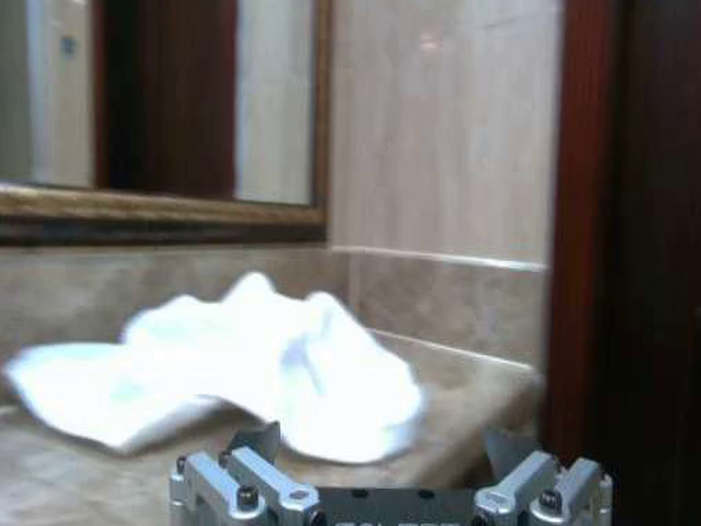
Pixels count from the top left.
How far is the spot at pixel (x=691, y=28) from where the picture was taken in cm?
60.7
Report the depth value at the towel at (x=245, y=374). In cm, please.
39.4
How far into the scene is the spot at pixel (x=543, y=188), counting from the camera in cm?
64.1
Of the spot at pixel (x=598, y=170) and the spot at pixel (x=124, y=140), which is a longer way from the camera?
spot at pixel (x=124, y=140)
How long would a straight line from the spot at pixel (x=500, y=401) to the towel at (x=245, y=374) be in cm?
30.7
